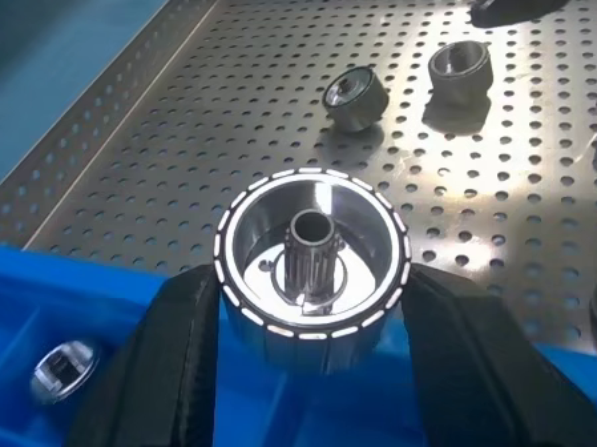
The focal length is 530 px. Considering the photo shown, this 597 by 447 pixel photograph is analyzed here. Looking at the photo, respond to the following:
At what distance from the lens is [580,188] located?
273 mm

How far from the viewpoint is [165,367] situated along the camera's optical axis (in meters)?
0.070

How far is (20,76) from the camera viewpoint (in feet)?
1.495

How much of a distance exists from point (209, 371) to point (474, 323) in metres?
0.042

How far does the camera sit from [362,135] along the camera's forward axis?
0.326 m

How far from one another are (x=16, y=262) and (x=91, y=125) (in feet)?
0.551

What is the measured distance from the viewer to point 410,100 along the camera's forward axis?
1.124 ft

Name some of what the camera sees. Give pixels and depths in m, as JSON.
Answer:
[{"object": "metal rollers", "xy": [311, 269], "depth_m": 0.098}]

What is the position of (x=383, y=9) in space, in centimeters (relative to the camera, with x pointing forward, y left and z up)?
(43.4, -6.8, 17.3)

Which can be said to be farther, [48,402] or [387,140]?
[387,140]

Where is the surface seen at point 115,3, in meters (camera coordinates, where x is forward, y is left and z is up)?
(0.538, 0.193, 0.232)

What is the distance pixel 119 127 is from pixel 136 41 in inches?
2.72

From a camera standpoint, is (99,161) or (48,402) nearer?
(48,402)

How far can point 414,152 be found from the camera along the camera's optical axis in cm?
31.0

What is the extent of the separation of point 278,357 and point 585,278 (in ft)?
0.613

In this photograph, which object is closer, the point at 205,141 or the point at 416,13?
the point at 205,141

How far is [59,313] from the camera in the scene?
0.680ft

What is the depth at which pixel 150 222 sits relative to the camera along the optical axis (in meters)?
0.301
